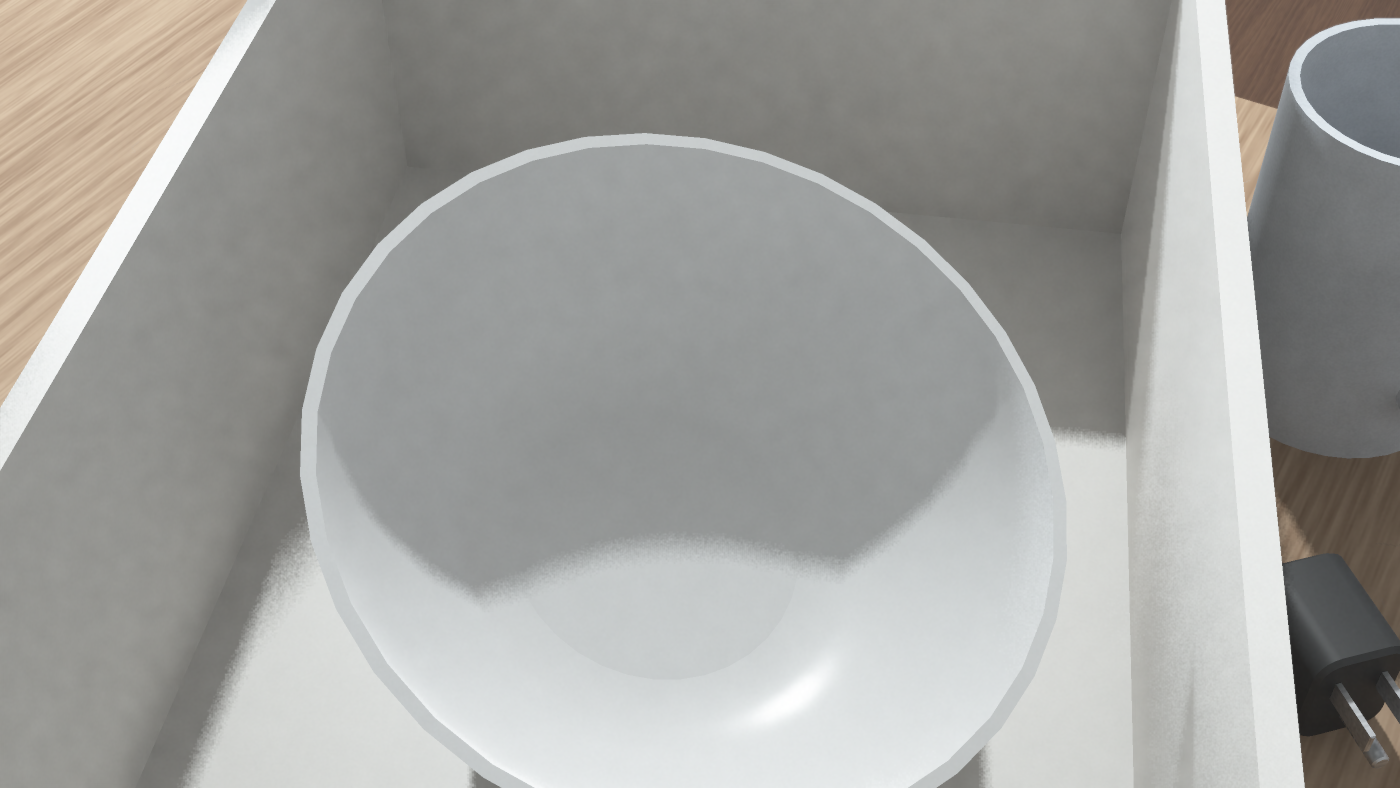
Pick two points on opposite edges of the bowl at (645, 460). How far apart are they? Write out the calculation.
Physical span ≈ 16.0 cm
Endpoints: (300, 460), (1058, 460)
Apparent span = 1058 − 300 = 758 px
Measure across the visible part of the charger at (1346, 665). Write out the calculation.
Physical span ≈ 4.8 cm
Endpoints: (1335, 554), (1354, 739)
Apparent span = √((1354 − 1335)² + (739 − 554)²) = 186 px
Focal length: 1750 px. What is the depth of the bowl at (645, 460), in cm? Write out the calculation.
Depth = focal length × physical span / apparent span = 1750 × 16.0 / 758 = 36.9 cm
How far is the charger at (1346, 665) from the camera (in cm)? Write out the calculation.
Depth = focal length × physical span / apparent span = 1750 × 4.8 / 186 = 45.2 cm
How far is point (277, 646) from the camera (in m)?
0.466
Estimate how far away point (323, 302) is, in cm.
53.8
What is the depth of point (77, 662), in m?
0.396
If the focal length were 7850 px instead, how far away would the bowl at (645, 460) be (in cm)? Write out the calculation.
Depth = focal length × physical span / apparent span = 7850 × 16.0 / 758 = 165.7 cm
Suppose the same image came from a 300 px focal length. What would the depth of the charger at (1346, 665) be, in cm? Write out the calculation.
Depth = focal length × physical span / apparent span = 300 × 4.8 / 186 = 7.7 cm
